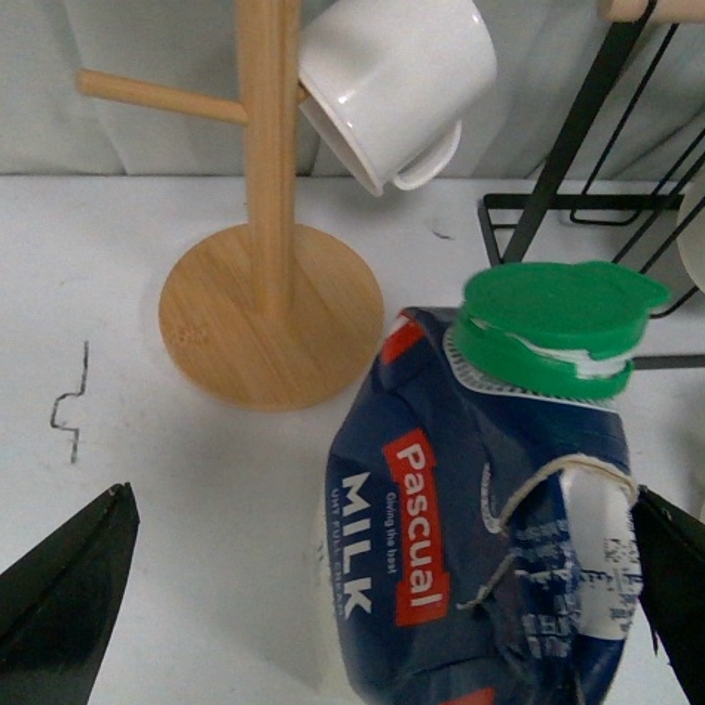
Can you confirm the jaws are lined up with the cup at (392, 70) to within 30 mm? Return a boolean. False
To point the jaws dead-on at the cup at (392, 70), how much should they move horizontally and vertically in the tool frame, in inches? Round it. Shift 1 in to the right and 2 in up.
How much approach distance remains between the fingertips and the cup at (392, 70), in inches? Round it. I'd say 6 in.
